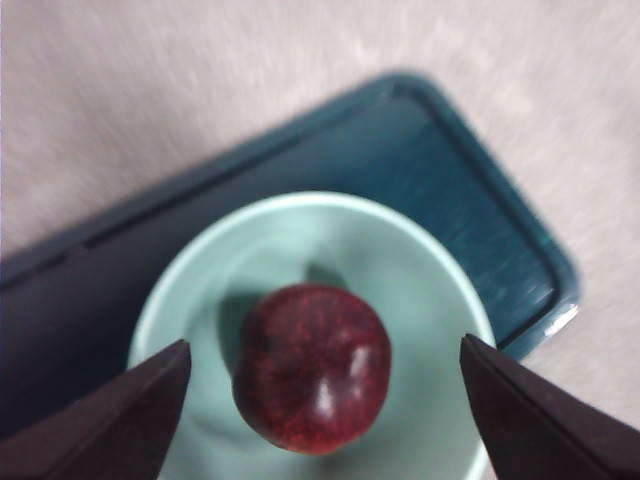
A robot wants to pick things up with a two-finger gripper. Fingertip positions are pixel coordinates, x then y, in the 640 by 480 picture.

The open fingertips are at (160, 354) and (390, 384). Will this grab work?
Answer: No

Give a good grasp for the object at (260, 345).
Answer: [[282, 263], [339, 479]]

